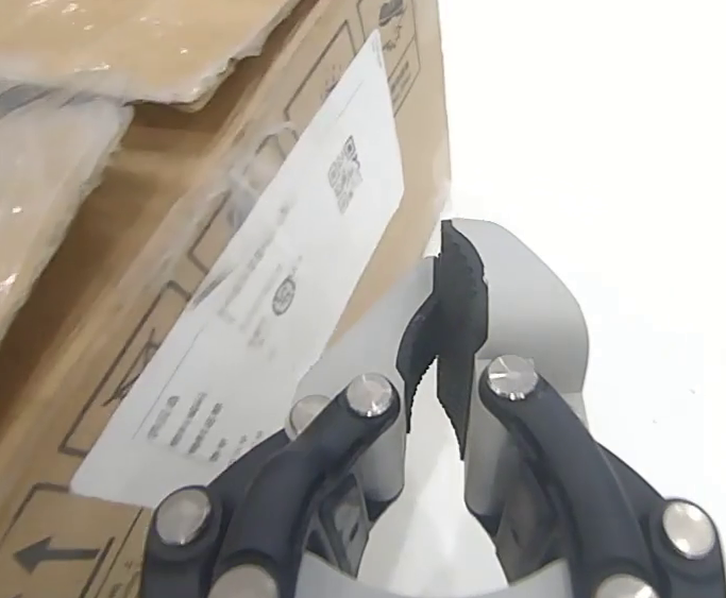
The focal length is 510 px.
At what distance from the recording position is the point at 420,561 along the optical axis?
20.9cm

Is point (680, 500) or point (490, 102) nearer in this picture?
point (680, 500)

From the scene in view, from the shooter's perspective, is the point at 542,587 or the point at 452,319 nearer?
the point at 542,587

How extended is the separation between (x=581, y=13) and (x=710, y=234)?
183 mm

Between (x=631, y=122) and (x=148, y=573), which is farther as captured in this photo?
(x=631, y=122)

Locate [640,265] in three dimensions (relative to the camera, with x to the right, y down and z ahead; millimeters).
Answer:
(136, -16, 237)

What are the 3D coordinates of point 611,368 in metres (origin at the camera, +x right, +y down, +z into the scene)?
(0.111, 0.032, 0.221)

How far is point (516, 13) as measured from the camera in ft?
1.06

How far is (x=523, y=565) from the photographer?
0.08 metres

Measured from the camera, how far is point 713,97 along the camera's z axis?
0.872 feet

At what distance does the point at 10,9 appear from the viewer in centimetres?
12.5

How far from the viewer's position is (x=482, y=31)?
1.058 ft

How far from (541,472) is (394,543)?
0.16m

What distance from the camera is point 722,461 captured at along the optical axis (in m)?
0.20

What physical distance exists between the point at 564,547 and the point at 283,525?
3.7 cm

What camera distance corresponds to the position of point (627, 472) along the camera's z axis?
0.07 m

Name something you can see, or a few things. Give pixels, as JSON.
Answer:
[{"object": "white label", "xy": [283, 294]}]
